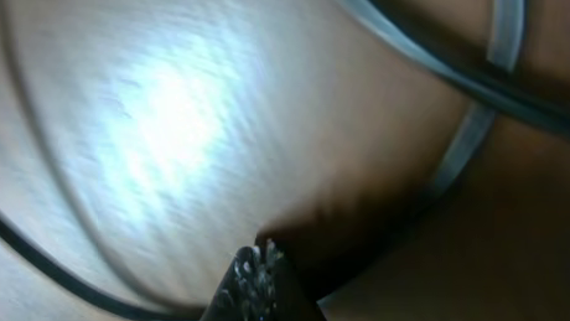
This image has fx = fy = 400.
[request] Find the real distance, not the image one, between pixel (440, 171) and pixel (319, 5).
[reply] 0.040 meters
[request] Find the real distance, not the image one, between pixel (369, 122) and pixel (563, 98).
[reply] 0.033 meters
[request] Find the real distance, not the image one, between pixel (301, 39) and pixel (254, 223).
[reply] 0.044 meters
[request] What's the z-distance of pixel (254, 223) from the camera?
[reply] 0.096 meters
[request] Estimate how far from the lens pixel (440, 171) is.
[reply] 0.082 meters
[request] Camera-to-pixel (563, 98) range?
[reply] 0.073 meters
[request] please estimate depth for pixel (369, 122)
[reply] 0.081 meters
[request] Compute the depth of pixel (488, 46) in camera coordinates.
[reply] 0.072 meters
